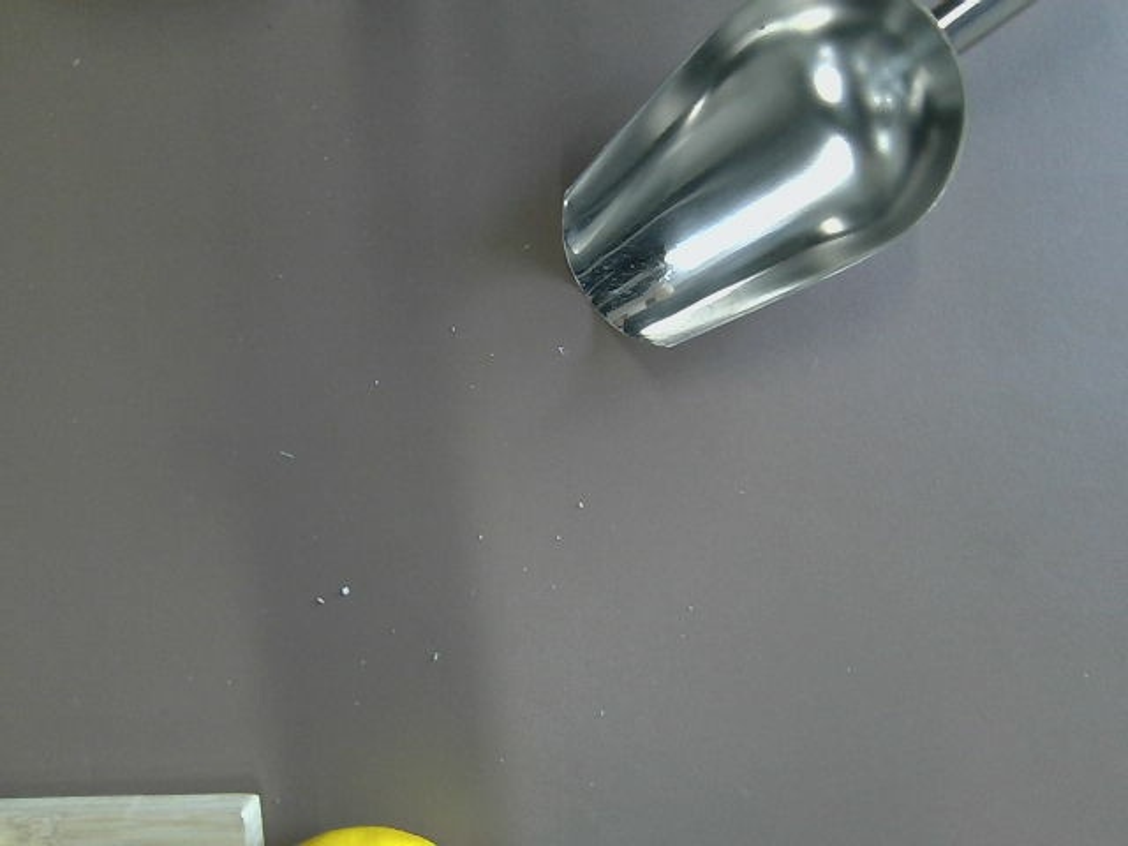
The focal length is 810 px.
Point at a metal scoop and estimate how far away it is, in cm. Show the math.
Pixel: (767, 168)
Edges: (700, 46), (896, 237)
Span in pixels = sqrt((896 - 700)^2 + (237 - 46)^2) = 274 px
Actual span: about 9.8 cm
Distance from the camera = focal length * actual span / span in pixels = 810 * 9.8 / 274 = 29.0 cm
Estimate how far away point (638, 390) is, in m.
0.327
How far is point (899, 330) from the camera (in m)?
0.324
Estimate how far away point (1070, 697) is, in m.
0.334
